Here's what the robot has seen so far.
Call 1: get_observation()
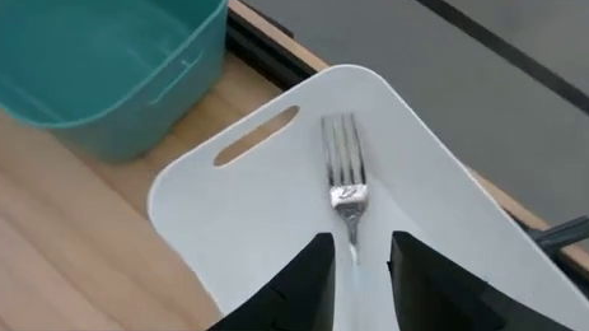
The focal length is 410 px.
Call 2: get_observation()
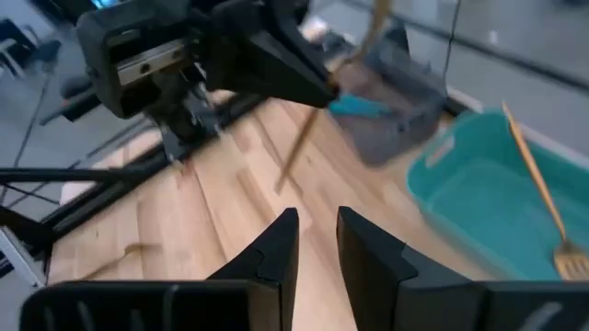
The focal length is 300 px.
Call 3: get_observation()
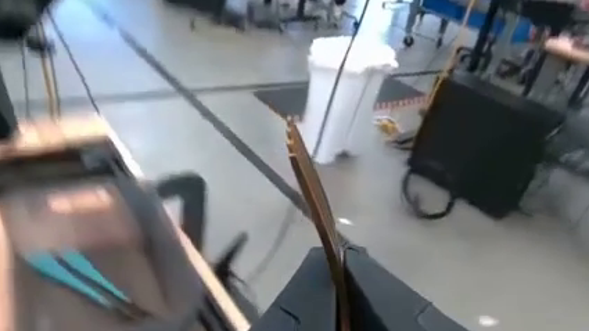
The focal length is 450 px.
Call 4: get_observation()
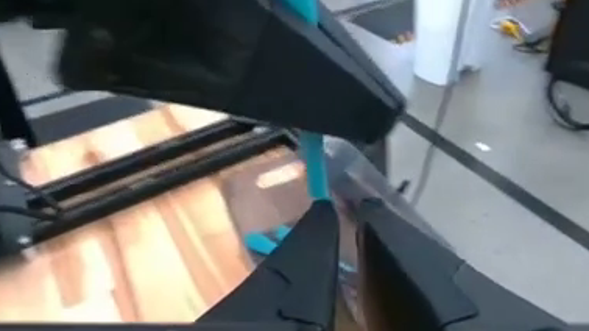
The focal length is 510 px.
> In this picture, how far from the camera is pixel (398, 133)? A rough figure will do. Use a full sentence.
The camera sees pixel (398, 133) at a depth of 2032 mm.
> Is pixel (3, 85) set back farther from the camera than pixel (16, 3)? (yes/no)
yes
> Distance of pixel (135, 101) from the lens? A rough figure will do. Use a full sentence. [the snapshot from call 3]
Pixel (135, 101) is at a depth of 2664 mm.
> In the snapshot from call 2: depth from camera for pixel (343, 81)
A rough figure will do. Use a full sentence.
Along the camera's viewing axis, pixel (343, 81) is 565 mm out.
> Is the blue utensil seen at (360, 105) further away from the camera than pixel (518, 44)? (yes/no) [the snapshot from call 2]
no
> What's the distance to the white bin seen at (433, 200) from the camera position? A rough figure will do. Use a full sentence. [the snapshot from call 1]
Measured from the camera, the white bin seen at (433, 200) is 247 mm away.
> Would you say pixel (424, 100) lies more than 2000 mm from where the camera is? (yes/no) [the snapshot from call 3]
yes
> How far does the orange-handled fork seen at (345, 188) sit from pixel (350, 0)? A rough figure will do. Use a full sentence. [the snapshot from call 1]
The actual distance between pixel (350, 0) and the orange-handled fork seen at (345, 188) is close to 1287 mm.
